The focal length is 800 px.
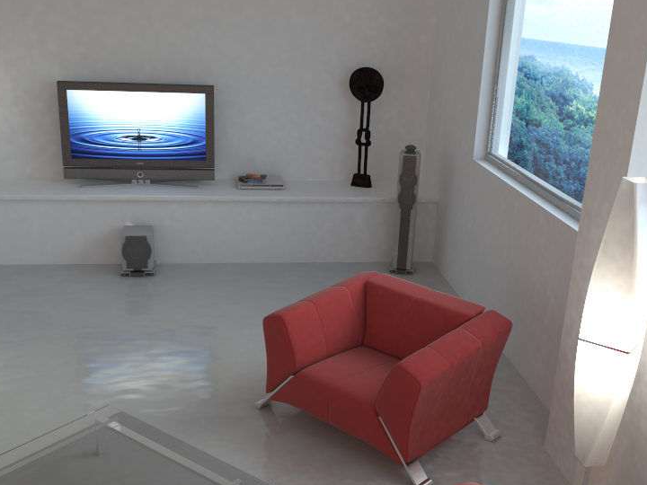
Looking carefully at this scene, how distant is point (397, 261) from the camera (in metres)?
7.32

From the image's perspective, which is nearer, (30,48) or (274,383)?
(274,383)

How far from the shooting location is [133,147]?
24.2 ft

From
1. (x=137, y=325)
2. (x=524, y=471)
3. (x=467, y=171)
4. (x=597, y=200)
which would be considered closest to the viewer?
(x=597, y=200)

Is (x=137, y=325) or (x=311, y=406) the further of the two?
(x=137, y=325)

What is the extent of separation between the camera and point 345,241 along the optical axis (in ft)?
24.7

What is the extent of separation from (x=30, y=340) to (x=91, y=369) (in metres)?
0.68

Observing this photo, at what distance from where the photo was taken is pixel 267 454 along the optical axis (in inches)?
174

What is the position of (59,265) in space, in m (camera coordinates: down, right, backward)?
(0.21, -2.36, -7.21)

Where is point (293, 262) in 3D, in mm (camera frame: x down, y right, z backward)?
(192, -283, -7531)

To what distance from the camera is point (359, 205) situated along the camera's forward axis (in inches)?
293

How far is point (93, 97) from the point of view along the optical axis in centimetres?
719

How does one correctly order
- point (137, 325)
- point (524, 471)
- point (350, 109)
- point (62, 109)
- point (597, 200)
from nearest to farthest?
point (597, 200) → point (524, 471) → point (137, 325) → point (62, 109) → point (350, 109)

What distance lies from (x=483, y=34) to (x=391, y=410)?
3.42 m

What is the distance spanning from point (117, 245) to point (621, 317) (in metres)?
5.01

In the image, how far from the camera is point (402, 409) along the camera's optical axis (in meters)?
4.05

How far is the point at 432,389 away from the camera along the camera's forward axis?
4082mm

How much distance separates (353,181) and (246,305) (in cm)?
193

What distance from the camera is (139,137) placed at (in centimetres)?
735

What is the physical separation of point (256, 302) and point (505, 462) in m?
2.76

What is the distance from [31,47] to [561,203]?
486 cm

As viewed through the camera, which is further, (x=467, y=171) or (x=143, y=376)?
(x=467, y=171)

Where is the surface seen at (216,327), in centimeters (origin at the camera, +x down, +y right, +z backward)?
(65, -81, -605)
